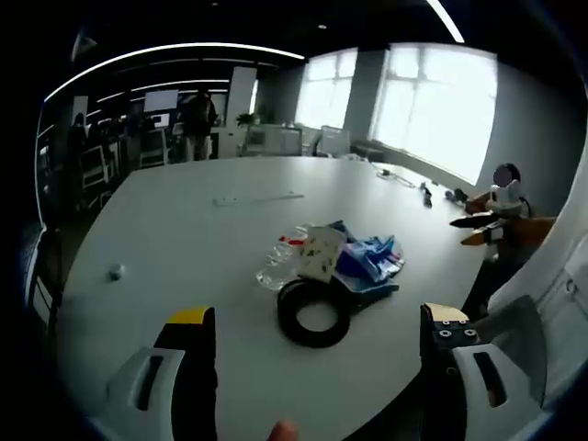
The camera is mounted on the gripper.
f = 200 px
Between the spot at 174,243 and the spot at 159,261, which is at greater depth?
I'd go with the spot at 174,243.

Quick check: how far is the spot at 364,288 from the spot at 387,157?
Roughly 101.8 inches.

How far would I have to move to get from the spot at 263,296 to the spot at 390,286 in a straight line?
Best guess: 8.5 inches.

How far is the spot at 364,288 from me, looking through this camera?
About 12.2 inches from the camera.

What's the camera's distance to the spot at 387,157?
Around 97.1 inches.

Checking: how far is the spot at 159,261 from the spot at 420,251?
Approximately 24.3 inches.

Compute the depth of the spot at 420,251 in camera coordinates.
18.7 inches from the camera.

